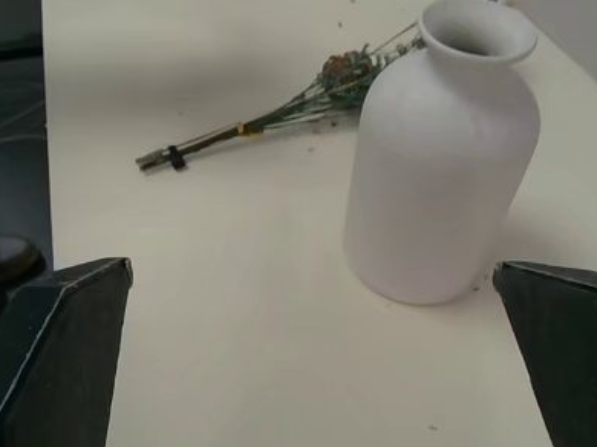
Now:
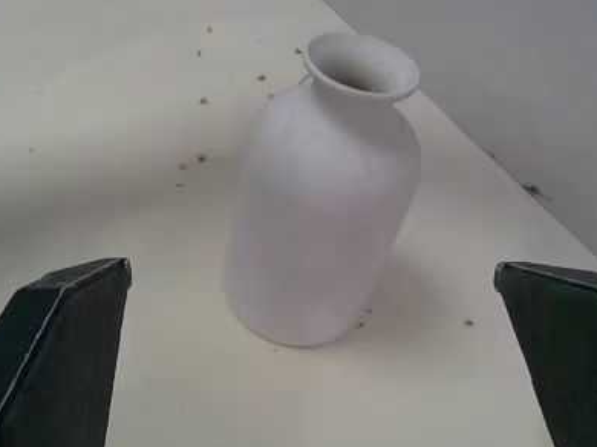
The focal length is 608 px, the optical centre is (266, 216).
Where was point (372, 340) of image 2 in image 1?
[488, 305]
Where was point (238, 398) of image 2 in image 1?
[348, 345]
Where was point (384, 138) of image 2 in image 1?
[496, 102]
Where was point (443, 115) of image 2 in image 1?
[595, 82]
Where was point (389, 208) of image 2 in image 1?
[501, 172]
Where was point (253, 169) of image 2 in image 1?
[369, 131]
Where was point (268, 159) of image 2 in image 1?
[382, 123]
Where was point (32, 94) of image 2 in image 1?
[185, 64]
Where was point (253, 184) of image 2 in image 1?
[368, 146]
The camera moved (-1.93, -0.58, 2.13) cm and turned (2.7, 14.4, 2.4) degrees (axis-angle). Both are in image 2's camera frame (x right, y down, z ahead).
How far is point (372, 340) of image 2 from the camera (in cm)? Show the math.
In image 1: (488, 305)
Lens distortion: small
Corrected for the turn = (488, 305) rotated by (-2.7, -14.4, -2.4) degrees = (331, 323)
Parallax in x = 331 − 372 = -41 px
Pixels from centre = 331 − 266 = 65 px
Depth = (focal length × move right − pixels from centre × move ahead) ÷ parallax = (608 × (-1.93) − 65 × 2.13) ÷ (-41) = (-1173.44 − 138.45) ÷ (-41) = -1311.89 ÷ (-41) = 32.0 cm
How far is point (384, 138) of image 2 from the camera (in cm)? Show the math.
In image 1: (496, 102)
Lens distortion: small
Corrected for the turn = (496, 102) rotated by (-2.7, -14.4, -2.4) degrees = (328, 131)
Parallax in x = 328 − 384 = -56 px
Pixels from centre = 328 − 266 = 62 px
Depth = (focal length × move right − pixels from centre × move ahead) ÷ parallax = (608 × (-1.93) − 62 × 2.13) ÷ (-56) = (-1173.44 − 132.06) ÷ (-56) = -1305.5 ÷ (-56) = 23.3 cm
